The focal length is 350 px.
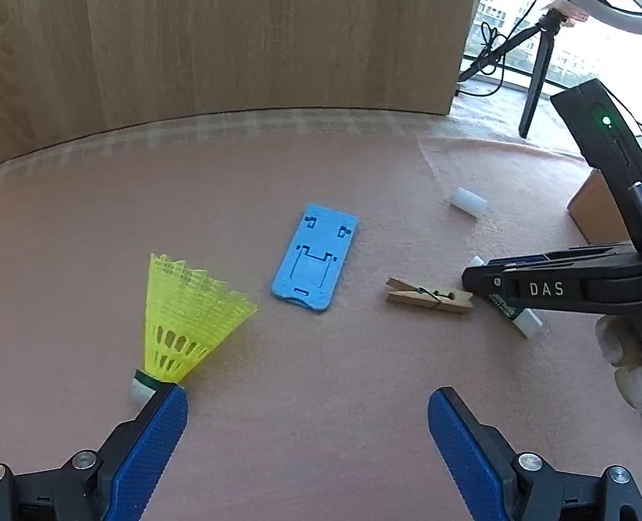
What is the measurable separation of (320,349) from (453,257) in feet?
0.41

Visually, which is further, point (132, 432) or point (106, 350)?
point (106, 350)

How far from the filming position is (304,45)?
0.29 m

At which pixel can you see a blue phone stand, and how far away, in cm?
(315, 258), 22.8 cm

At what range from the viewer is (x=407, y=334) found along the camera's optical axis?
211 mm

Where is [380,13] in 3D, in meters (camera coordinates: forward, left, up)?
(0.281, -0.060, 0.244)

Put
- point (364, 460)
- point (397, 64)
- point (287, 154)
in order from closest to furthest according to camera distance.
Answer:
point (364, 460)
point (287, 154)
point (397, 64)

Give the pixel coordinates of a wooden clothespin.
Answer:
[426, 296]

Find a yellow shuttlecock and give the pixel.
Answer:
[187, 318]

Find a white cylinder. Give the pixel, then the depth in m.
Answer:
[467, 202], 0.276 m

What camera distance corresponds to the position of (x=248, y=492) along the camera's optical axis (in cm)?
14.9

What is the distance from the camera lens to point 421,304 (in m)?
0.22

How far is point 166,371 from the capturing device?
0.513ft

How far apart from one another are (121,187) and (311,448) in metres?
0.25

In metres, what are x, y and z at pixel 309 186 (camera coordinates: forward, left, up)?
(0.275, 0.009, 0.059)

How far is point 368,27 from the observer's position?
0.952ft

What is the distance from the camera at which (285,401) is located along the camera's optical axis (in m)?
0.18

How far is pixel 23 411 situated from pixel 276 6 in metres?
0.38

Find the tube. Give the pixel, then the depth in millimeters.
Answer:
(526, 322), 217 millimeters

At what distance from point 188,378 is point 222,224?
0.11m

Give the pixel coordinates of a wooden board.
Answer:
[215, 16]

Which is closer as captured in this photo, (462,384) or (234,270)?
(462,384)

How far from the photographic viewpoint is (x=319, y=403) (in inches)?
7.13
